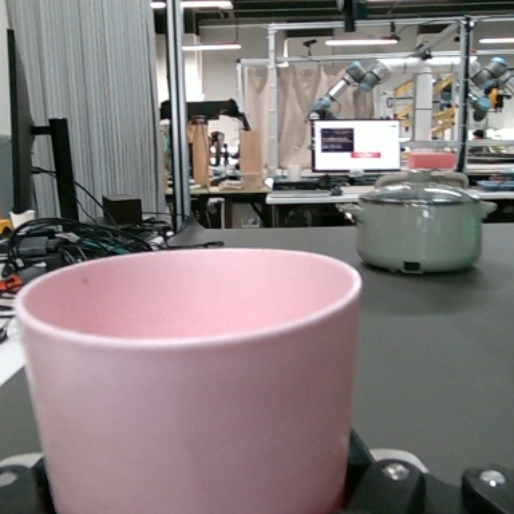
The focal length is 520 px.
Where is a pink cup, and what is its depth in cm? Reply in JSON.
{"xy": [190, 372], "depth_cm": 8.0}
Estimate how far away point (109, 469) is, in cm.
8.7
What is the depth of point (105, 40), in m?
2.62
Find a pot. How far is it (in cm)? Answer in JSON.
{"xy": [420, 222], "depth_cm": 94.1}
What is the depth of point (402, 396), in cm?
51.3
